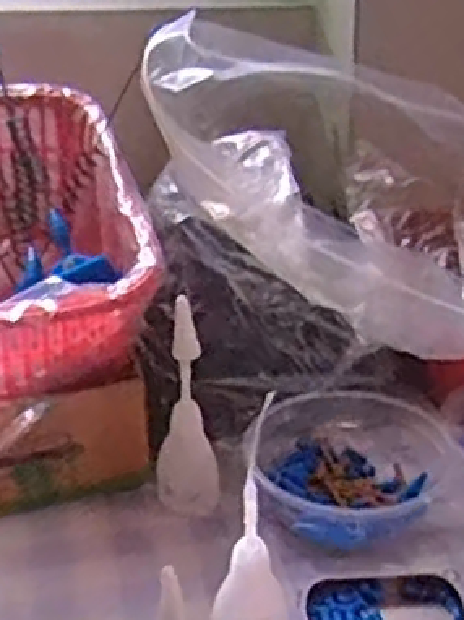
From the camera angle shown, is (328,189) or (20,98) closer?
(20,98)

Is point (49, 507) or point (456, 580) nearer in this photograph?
point (456, 580)

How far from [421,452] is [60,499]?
8.24 inches

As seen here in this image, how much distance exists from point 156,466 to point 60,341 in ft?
0.322

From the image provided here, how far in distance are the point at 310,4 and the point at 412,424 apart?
1.260 ft

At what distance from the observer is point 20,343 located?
513 millimetres

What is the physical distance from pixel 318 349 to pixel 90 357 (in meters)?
0.131

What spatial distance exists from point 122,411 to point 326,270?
14.2 centimetres

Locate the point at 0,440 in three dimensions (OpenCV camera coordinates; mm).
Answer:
(-119, 67, 511)

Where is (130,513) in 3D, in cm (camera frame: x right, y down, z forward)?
(-5.6, 11.3, 55.2)

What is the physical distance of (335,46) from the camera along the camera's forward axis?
73.4 centimetres

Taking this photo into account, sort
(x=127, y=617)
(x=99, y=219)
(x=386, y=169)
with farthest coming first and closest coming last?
(x=386, y=169)
(x=99, y=219)
(x=127, y=617)

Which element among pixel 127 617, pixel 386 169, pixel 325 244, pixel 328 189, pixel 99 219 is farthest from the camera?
pixel 328 189

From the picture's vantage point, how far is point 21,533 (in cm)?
53.7

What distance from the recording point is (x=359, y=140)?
2.278 feet

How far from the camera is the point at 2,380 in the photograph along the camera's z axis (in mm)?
524

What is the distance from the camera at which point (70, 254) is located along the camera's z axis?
0.568m

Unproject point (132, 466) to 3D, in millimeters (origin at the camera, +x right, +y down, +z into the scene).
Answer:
(-57, 89, 565)

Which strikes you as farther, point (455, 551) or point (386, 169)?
point (386, 169)

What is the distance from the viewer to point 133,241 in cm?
54.9

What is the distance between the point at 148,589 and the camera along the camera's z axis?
497 mm

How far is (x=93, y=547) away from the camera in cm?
53.0

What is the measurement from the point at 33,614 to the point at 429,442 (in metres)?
0.235
